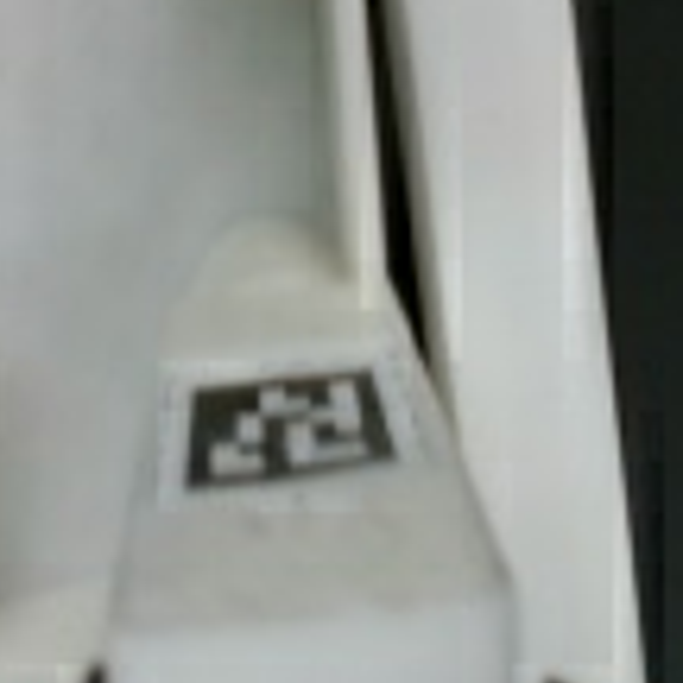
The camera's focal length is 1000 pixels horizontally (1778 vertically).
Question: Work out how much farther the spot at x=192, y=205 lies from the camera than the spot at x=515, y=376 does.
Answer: approx. 0.020 meters

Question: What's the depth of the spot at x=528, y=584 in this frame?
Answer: approx. 0.136 meters

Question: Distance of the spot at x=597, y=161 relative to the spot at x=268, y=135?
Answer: approx. 0.052 meters

